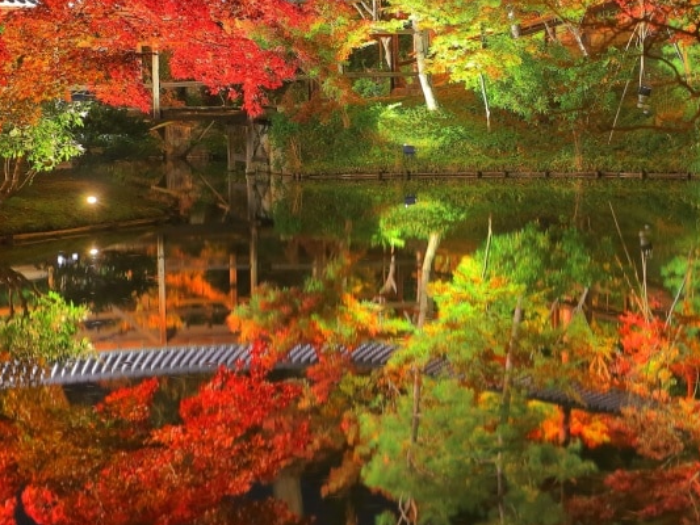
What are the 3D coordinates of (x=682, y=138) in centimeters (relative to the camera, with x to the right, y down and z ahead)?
(700, -261, 2460)

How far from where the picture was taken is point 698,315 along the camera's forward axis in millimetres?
9267

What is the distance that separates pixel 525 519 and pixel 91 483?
215 centimetres

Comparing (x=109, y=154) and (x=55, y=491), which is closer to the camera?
(x=55, y=491)

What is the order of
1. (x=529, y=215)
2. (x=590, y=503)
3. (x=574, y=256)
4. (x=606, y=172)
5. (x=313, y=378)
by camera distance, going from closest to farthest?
(x=590, y=503) < (x=313, y=378) < (x=574, y=256) < (x=529, y=215) < (x=606, y=172)

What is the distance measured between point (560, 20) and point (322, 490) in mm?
19873

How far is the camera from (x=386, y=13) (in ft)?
88.7

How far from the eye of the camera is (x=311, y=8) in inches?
959

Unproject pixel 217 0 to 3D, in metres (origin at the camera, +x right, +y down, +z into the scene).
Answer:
(-1.69, -3.35, 15.24)

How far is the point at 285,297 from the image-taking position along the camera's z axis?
1131 cm

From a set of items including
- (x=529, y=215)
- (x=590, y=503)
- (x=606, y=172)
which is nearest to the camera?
(x=590, y=503)

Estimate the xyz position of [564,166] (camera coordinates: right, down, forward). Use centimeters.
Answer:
(452, -203, 2485)

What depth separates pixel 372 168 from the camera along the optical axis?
26696 millimetres

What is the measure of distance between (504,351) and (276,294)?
3.53m

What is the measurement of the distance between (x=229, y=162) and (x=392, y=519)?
25.4m

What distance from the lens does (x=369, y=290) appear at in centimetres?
1138

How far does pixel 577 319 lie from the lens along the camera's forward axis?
9.39m

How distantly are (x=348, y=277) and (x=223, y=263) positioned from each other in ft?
7.41

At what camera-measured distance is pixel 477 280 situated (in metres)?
11.6

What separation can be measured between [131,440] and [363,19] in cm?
2033

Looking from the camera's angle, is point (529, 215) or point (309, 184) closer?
point (529, 215)

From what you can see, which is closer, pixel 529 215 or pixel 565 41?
pixel 529 215

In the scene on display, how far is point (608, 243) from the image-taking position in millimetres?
13828
